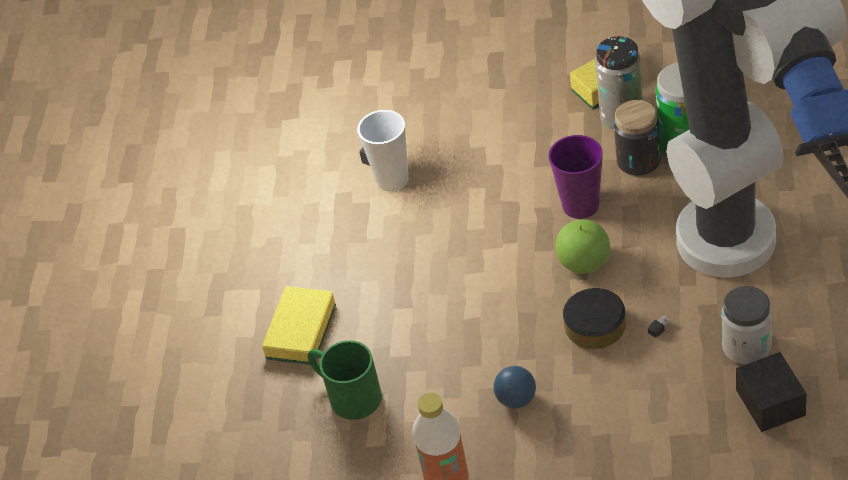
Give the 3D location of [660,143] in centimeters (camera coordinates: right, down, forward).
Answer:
(35.1, -14.3, 263.2)

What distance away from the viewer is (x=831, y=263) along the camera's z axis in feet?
8.078

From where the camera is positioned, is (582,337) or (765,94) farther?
(765,94)

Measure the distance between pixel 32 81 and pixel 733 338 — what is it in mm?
1288

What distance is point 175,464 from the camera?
7.829 ft

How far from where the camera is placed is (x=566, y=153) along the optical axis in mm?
2560

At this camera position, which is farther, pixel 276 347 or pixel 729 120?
pixel 276 347

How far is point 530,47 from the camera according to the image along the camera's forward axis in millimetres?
2839

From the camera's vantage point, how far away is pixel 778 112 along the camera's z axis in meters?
2.669

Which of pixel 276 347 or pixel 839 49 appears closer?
pixel 276 347

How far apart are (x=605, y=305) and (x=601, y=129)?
37.6cm

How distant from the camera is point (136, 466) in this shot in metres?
2.393

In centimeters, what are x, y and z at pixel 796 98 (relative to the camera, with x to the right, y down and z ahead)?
(45.6, -17.3, 217.1)

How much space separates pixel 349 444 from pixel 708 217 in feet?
1.902

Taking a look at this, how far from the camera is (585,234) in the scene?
8.090ft

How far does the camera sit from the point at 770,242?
246.0 cm

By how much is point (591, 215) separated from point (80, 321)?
29.91 inches
